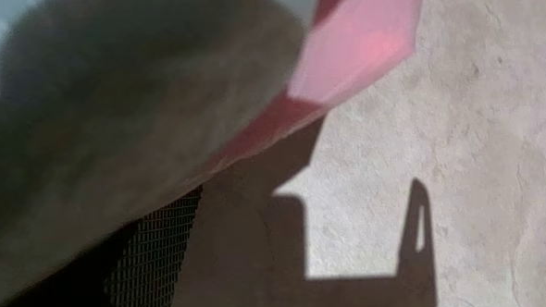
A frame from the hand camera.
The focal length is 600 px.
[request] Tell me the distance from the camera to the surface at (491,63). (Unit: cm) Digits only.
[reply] 34.9
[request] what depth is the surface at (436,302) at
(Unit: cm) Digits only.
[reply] 32.2
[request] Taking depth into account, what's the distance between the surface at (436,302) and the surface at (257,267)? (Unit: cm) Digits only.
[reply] 9.9
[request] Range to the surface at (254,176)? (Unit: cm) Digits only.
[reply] 32.3
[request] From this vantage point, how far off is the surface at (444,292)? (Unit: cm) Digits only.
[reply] 32.4
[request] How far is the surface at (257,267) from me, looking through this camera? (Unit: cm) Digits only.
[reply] 31.6
